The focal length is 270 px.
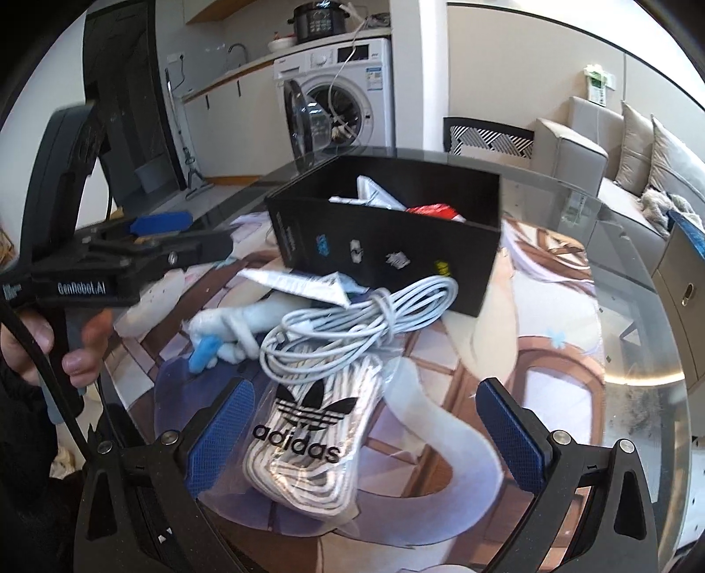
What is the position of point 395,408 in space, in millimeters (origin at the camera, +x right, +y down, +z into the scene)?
(17, 59, 146)

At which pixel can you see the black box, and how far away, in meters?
(388,237), 0.173 meters

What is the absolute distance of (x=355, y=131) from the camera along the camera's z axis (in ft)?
3.42

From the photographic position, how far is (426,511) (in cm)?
10.3

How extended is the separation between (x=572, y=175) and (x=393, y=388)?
35.04 inches

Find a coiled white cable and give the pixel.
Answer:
(352, 317)

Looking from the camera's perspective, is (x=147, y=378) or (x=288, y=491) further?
(x=147, y=378)

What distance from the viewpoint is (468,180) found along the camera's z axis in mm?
221

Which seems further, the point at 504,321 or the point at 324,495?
the point at 504,321

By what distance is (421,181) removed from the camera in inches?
9.60

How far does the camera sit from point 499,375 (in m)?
0.15

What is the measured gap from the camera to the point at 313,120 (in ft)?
2.74

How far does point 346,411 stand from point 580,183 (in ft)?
3.08

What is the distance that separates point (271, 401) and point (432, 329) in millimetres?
115

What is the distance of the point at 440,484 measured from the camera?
113 millimetres

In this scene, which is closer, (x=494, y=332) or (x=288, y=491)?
(x=288, y=491)

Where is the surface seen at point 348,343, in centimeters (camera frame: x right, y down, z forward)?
(-0.9, 2.0, 14.3)

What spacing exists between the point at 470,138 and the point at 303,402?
164.4cm

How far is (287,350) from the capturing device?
147 mm
